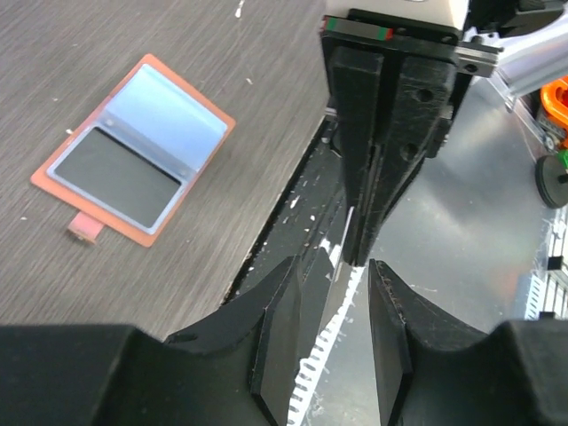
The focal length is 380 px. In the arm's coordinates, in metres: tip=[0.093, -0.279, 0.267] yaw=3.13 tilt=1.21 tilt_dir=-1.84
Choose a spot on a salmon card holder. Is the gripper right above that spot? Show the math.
Salmon card holder: pixel (124, 169)
Spot straight below the gripper: (182, 292)
Offset right in the picture ≈ -0.062 m
Offset up in the picture ≈ 0.105 m
Picture right, in the arm's axes = (cos(yaw), sin(yaw)) = (cos(3.13), sin(3.13)) = (-1.000, 0.012)
Picture up, in the arm's axes = (-sin(yaw), cos(yaw)) = (-0.012, -1.000)
Move = offset right × picture right + offset up × picture up = -0.062 × (-1.000, 0.012) + 0.105 × (-0.012, -1.000) = (0.061, -0.106) m
New position = tip + move = (0.093, -0.279) + (0.061, -0.106) = (0.154, -0.385) m
Distance to move = √(0.061² + (-0.106)²) = 0.122 m
Lined up (within 0.02 m)? 0.122 ≥ 0.02, so no
